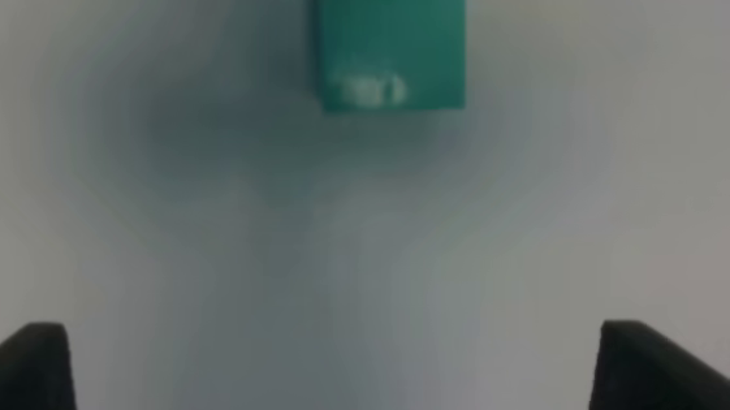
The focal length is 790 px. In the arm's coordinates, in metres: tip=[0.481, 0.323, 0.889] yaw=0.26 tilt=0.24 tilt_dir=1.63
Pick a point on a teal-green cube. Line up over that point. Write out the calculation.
Teal-green cube: at (391, 37)
Spot straight below the gripper: (309, 175)
Error right in the image ≈ 0.023 m
Error up in the image ≈ 0.046 m
Image right, in the arm's axes = (cos(yaw), sin(yaw)) = (cos(0.26), sin(0.26)) = (0.966, 0.257)
Image up, in the arm's axes = (-sin(yaw), cos(yaw)) = (-0.257, 0.966)
Move = error right × image right + error up × image up = 0.023 × (0.966, 0.257) + 0.046 × (-0.257, 0.966) = (0.010, 0.050) m
Target = tip + move = (0.481, 0.323) + (0.010, 0.050) = (0.491, 0.373) m
Length of the move = √(0.010² + 0.050²) = 0.051 m
Lined up already (within 0.02 m)? 0.051 ≥ 0.02, so no
